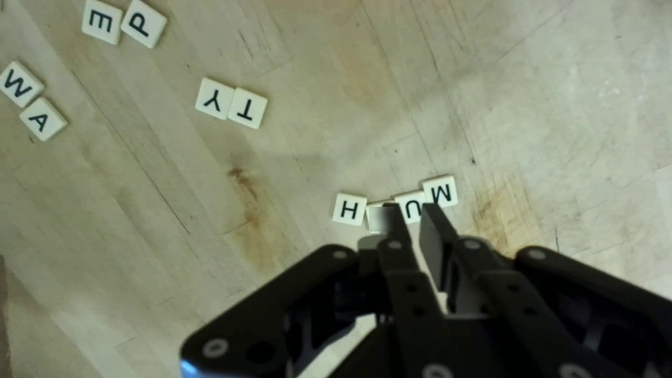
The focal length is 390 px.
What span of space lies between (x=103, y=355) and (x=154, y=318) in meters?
0.05

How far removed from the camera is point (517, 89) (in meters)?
0.22

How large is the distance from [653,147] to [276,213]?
0.749ft

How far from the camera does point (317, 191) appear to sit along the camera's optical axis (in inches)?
9.34

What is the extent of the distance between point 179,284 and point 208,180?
78 mm

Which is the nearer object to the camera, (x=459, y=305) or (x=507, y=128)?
(x=459, y=305)

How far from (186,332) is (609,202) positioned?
29.1 cm

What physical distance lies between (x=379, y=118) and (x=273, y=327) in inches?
6.19

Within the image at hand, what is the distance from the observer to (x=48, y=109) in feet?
0.72

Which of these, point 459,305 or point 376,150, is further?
point 376,150

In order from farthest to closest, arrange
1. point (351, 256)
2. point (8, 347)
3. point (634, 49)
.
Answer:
point (8, 347) > point (634, 49) > point (351, 256)

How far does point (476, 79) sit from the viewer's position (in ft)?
0.71

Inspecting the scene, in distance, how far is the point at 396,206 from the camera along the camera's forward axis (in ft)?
0.54

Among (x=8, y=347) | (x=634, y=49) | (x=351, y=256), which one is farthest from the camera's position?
(x=8, y=347)

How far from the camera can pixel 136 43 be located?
212 millimetres

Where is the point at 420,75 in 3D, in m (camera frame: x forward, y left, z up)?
(0.216, -0.046, 0.064)

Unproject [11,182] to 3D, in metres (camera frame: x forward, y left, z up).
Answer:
(0.237, 0.201, 0.005)

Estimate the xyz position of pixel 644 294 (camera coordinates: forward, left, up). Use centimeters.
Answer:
(10.2, -8.1, -2.7)

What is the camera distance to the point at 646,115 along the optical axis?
0.724 ft

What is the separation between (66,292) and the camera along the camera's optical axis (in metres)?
0.26

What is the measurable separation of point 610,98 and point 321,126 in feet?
0.54

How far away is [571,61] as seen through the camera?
212 millimetres

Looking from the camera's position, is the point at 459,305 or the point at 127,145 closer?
the point at 459,305
